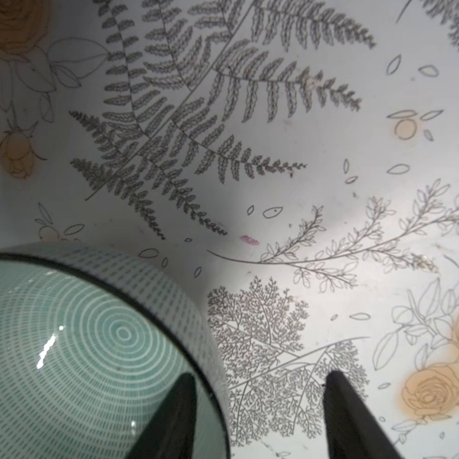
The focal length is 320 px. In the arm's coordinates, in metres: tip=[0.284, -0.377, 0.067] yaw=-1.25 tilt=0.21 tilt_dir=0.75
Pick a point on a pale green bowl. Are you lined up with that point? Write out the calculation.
Pale green bowl: pixel (53, 356)
Going straight down, the gripper lands at: (266, 291)
Error right in the picture ≈ -0.097 m
Error up in the picture ≈ -0.027 m
Picture right, in the arm's axes = (cos(yaw), sin(yaw)) = (cos(-1.25), sin(-1.25)) = (0.315, -0.949)
Picture up, in the arm's axes = (-sin(yaw), cos(yaw)) = (0.949, 0.315)
Move = error right × picture right + error up × picture up = -0.097 × (0.315, -0.949) + (-0.027) × (0.949, 0.315) = (-0.056, 0.084) m
Target = tip + move = (0.284, -0.377) + (-0.056, 0.084) = (0.228, -0.293) m
Distance to move = √((-0.056)² + 0.084²) = 0.101 m
Lined up (within 0.02 m)? 0.101 ≥ 0.02, so no
